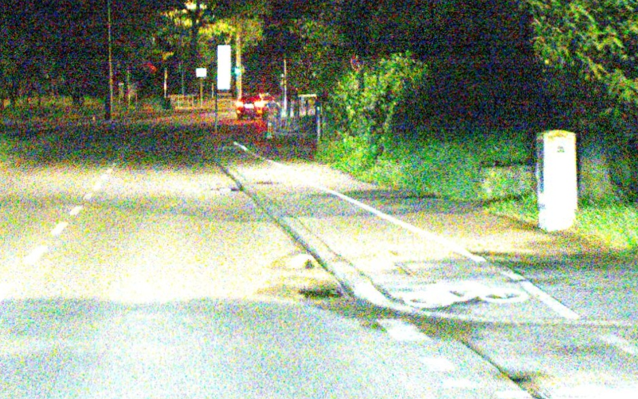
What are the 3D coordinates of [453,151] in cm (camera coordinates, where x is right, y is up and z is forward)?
(234, 84, 4093)

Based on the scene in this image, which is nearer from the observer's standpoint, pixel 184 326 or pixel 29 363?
pixel 29 363

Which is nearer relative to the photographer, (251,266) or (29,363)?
(29,363)

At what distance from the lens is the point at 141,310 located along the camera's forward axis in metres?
17.9

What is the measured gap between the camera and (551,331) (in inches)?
649

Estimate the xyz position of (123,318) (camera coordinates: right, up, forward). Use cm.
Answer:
(-144, -87, 1717)

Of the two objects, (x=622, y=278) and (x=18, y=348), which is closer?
(x=18, y=348)

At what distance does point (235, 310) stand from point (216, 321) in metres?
1.03

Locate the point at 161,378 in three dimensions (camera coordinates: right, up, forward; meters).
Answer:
(-0.91, -1.02, 13.45)

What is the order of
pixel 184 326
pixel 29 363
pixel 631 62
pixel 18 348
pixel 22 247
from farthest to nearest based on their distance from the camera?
1. pixel 631 62
2. pixel 22 247
3. pixel 184 326
4. pixel 18 348
5. pixel 29 363

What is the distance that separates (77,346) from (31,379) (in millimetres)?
1879

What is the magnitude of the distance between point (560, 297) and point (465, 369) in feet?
14.0

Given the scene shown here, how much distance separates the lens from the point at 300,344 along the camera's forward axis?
50.7 ft

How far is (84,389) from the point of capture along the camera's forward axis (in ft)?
42.4

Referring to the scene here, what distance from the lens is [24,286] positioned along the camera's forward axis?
19792mm

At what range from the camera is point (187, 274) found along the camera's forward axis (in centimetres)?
2186

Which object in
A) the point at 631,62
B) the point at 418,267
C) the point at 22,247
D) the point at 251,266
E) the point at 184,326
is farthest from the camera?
the point at 631,62

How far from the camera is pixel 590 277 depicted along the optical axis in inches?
781

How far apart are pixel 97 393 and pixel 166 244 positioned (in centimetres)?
1378

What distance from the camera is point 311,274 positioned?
2203 cm

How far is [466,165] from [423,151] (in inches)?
48.4

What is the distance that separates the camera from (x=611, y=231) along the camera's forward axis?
24.6 m

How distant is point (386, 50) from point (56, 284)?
33.9 metres
